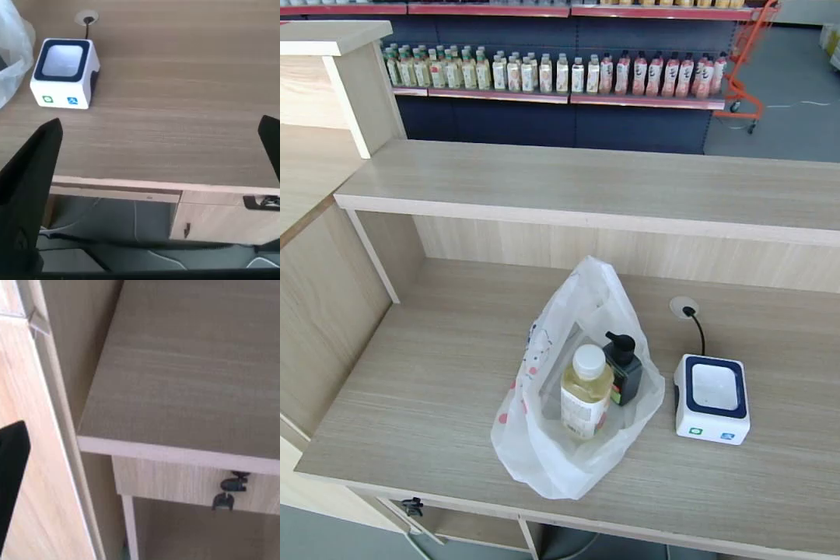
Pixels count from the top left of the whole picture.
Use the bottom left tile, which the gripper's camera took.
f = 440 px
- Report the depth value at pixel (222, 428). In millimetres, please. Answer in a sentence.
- Pixel (222, 428) has a depth from the camera of 438mm.
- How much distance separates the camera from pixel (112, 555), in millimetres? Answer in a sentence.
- The distance between the lens and pixel (112, 555) is 888mm.
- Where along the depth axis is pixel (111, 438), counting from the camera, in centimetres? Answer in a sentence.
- From where the picture was taken, pixel (111, 438) is about 43.3cm away.
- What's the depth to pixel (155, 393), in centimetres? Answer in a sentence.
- Pixel (155, 393) lies at roughly 46.7cm from the camera.
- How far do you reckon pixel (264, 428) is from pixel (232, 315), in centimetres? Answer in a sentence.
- The vector from pixel (264, 428) to pixel (232, 315) has a length of 17.1cm.
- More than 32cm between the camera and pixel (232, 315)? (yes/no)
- Yes
